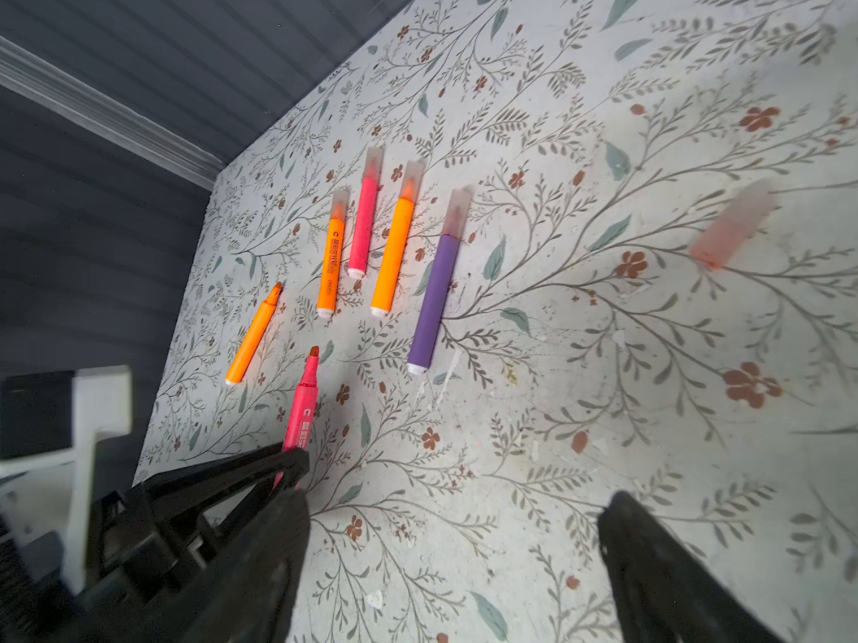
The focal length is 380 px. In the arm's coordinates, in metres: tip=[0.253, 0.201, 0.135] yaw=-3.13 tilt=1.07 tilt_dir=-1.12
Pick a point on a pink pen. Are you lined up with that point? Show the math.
Pink pen: pixel (300, 420)
Where the gripper would land, going straight down: (607, 501)
Error right in the image ≈ -0.180 m
Error up in the image ≈ 0.047 m
Image right, in the arm's axes = (cos(yaw), sin(yaw)) = (cos(-3.13), sin(-3.13)) = (-1.000, -0.012)
Image up, in the arm's axes = (-sin(yaw), cos(yaw)) = (0.012, -1.000)
Move = error right · image right + error up · image up = -0.180 · (-1.000, -0.012) + 0.047 · (0.012, -1.000) = (0.181, -0.045) m
Goal = tip + move = (0.253, 0.201) + (0.181, -0.045) = (0.434, 0.156) m
Distance to move = √(0.181² + (-0.045)²) = 0.187 m
Lined up (within 0.02 m)? 0.187 ≥ 0.02, so no
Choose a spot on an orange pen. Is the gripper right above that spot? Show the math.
Orange pen: pixel (266, 307)
Where the gripper would land, going straight down: (607, 501)
Error right in the image ≈ -0.342 m
Error up in the image ≈ 0.183 m
Image right, in the arm's axes = (cos(yaw), sin(yaw)) = (cos(-3.13), sin(-3.13)) = (-1.000, -0.012)
Image up, in the arm's axes = (-sin(yaw), cos(yaw)) = (0.012, -1.000)
Move = error right · image right + error up · image up = -0.342 · (-1.000, -0.012) + 0.183 · (0.012, -1.000) = (0.344, -0.179) m
Goal = tip + move = (0.253, 0.201) + (0.344, -0.179) = (0.597, 0.022) m
Distance to move = √(0.344² + (-0.179)²) = 0.388 m
Lined up (within 0.02 m)? 0.388 ≥ 0.02, so no
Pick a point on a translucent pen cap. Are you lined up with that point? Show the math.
Translucent pen cap: pixel (462, 195)
Where the gripper would land, going straight down: (607, 501)
Error right in the image ≈ -0.073 m
Error up in the image ≈ 0.203 m
Image right, in the arm's axes = (cos(yaw), sin(yaw)) = (cos(-3.13), sin(-3.13)) = (-1.000, -0.012)
Image up, in the arm's axes = (-sin(yaw), cos(yaw)) = (0.012, -1.000)
Move = error right · image right + error up · image up = -0.073 · (-1.000, -0.012) + 0.203 · (0.012, -1.000) = (0.075, -0.202) m
Goal = tip + move = (0.253, 0.201) + (0.075, -0.202) = (0.328, -0.001) m
Distance to move = √(0.075² + (-0.202)²) = 0.215 m
Lined up (within 0.02 m)? 0.215 ≥ 0.02, so no
